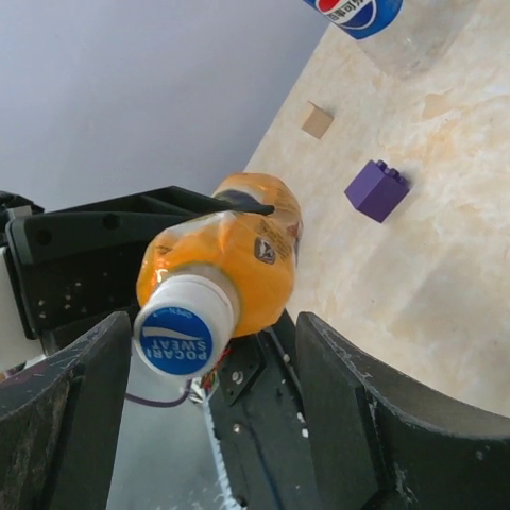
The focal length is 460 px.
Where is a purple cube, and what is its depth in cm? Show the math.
Location: (377, 188)
Edge pixels: (360, 211), (394, 169)
Span in the image = √((394 - 360)² + (211 - 169)²) = 54 px
True span ≈ 4.5 cm
Distance from the camera = focal length × true span / span in the image = 460 × 4.5 / 54 = 38.3 cm
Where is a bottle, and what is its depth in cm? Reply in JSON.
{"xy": [400, 29], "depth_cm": 41.1}
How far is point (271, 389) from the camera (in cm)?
45.7
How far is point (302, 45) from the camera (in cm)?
72.3
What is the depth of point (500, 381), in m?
0.27
